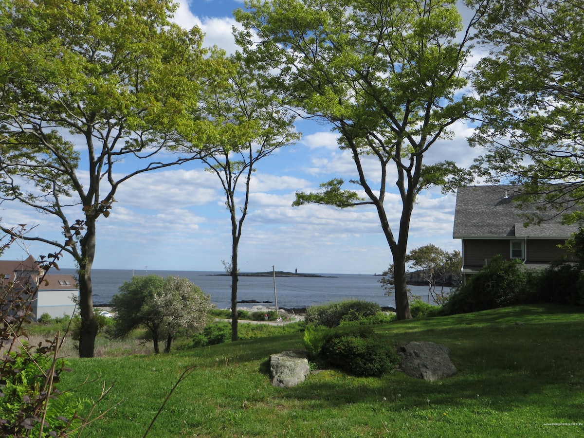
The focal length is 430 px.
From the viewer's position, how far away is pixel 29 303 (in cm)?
322

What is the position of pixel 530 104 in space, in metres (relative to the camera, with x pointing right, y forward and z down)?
(8.76, 15.94, -4.19)

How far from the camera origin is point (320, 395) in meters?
8.57

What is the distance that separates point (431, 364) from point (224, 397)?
511 centimetres

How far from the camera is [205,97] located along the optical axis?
71.6ft

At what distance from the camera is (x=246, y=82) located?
2255 centimetres

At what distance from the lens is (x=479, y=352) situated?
11.6 m

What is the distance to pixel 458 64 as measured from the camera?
18.1 meters

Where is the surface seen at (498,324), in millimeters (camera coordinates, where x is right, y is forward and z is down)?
(7336, 15422, 3741)

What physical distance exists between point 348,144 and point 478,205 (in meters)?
16.3

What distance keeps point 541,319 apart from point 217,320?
129 ft

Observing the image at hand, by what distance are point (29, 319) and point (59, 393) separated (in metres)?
0.71

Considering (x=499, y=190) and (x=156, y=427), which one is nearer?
(x=156, y=427)

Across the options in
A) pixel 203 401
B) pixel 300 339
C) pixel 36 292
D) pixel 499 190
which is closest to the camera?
pixel 36 292

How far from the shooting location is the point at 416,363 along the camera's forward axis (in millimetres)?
10383

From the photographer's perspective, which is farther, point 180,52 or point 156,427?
point 180,52

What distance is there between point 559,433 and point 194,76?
1600 cm

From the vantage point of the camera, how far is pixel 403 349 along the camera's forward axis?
1102cm

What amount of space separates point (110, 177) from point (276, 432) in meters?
13.4

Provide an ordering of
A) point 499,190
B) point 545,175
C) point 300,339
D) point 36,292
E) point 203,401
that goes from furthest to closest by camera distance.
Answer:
point 499,190
point 545,175
point 300,339
point 203,401
point 36,292

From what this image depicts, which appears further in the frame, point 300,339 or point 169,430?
point 300,339

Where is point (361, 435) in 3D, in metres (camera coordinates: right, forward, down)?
(1.05, 6.57, 3.27)

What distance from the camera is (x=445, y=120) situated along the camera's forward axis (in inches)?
717
